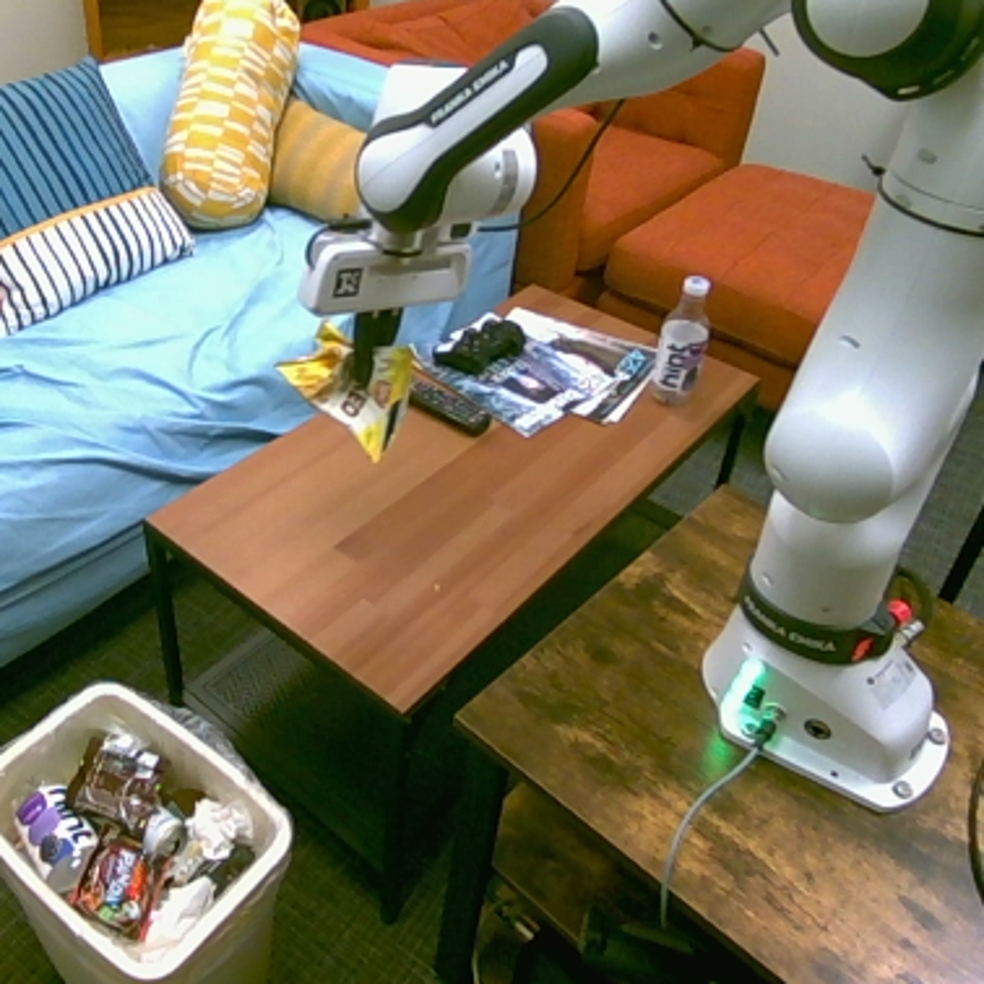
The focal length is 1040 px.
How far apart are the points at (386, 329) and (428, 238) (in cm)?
12.0
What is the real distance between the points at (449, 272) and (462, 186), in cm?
22.8
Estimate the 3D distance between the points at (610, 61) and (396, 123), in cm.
18.7
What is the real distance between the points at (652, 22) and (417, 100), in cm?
26.5
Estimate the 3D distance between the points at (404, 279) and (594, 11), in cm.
37.9
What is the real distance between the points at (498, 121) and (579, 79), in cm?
6.8
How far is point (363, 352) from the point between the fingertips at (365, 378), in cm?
3.9
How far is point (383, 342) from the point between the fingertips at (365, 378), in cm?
5.2
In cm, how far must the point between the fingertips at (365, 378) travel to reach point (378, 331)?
6.5
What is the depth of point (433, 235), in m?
1.041
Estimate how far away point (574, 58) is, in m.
0.760
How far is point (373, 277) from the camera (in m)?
1.054
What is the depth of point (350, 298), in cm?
104.9
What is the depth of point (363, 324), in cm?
109.8
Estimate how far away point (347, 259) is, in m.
1.022
